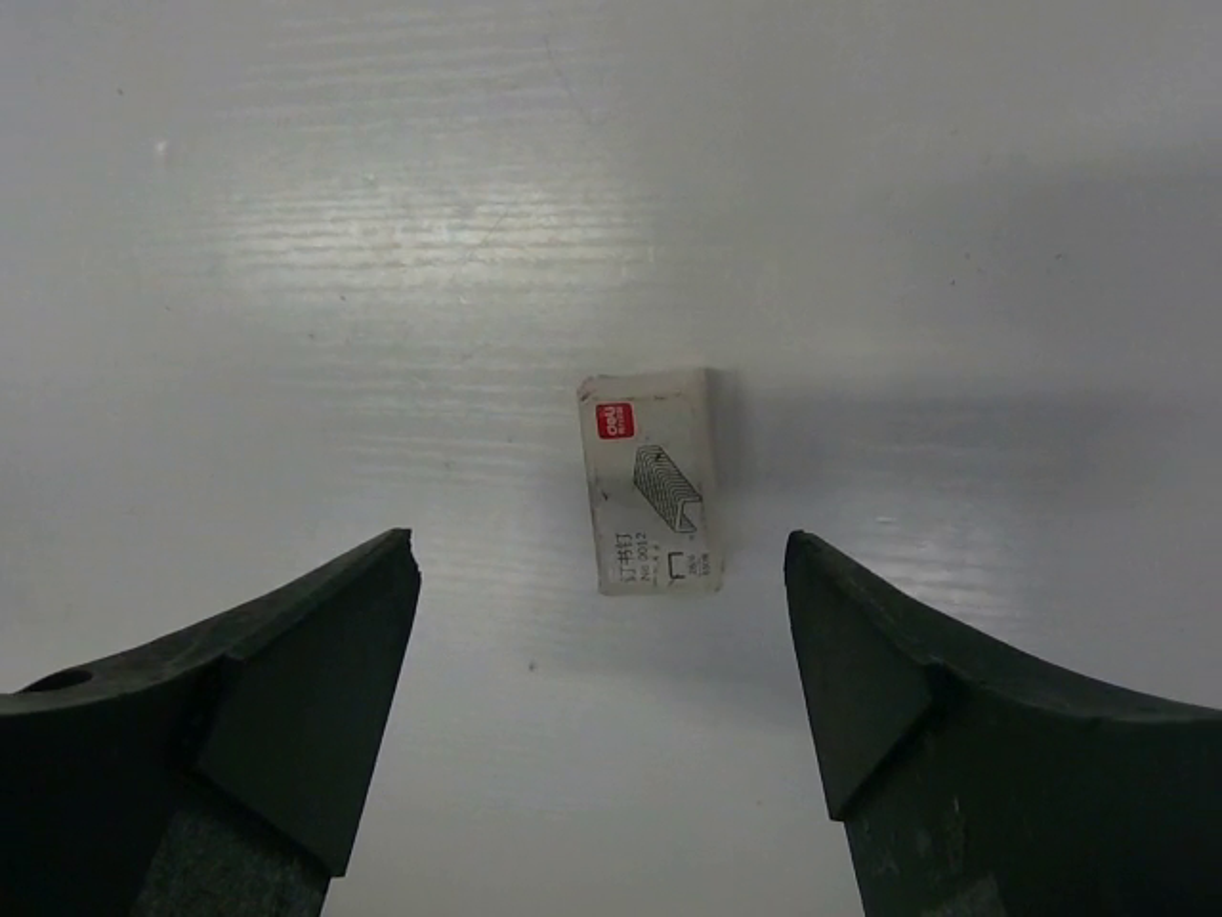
The distance between the camera and the small white staple box at (653, 484) comes out to 7.0 inches.
A gripper closing on the small white staple box at (653, 484) needs an opening of about 1.2 inches.
End to end, the small white staple box at (653, 484) spans about 2.1 inches.
